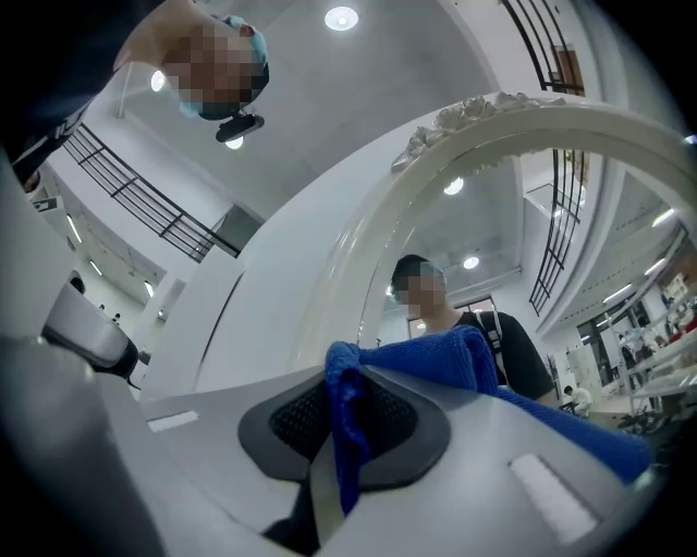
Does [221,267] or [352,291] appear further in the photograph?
[221,267]

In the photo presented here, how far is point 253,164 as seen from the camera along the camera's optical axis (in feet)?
10.143

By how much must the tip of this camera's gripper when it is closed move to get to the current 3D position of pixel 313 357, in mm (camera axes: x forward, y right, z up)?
(8, -19, -2)

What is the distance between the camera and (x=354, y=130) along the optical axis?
8.902 feet

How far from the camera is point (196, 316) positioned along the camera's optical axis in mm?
716

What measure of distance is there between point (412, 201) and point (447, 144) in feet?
0.354

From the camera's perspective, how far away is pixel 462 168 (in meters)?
0.186

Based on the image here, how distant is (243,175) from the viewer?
126.62 inches

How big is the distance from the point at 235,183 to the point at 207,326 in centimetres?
426.2

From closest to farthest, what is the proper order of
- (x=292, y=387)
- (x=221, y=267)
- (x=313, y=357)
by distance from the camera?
1. (x=292, y=387)
2. (x=313, y=357)
3. (x=221, y=267)

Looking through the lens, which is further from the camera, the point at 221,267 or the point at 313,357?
the point at 221,267

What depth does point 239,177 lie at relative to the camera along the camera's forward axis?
3.212 m

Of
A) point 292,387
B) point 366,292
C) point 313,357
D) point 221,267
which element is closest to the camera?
point 292,387

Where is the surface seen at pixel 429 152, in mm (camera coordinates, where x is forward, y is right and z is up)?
(174, 109, 175)

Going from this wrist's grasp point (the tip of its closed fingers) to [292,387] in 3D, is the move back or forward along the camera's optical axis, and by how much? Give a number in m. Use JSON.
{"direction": "back", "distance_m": 0.034}

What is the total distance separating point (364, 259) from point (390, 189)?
0.097 m

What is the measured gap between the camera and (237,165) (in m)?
2.986

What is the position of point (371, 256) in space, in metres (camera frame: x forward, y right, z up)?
(0.163, 0.024, 0.027)

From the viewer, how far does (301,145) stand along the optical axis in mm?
2961

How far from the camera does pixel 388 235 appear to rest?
0.578ft

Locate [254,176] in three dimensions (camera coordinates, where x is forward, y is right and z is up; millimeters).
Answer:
(3330, -2318, 2619)

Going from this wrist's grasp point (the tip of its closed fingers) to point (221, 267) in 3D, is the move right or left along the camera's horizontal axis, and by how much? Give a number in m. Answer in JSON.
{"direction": "left", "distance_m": 0.802}

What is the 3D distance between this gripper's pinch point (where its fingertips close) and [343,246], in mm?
107

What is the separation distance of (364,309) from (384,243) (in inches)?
3.00

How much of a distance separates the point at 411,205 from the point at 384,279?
0.101 meters

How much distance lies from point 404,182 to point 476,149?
137 mm

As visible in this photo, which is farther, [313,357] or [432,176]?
[432,176]
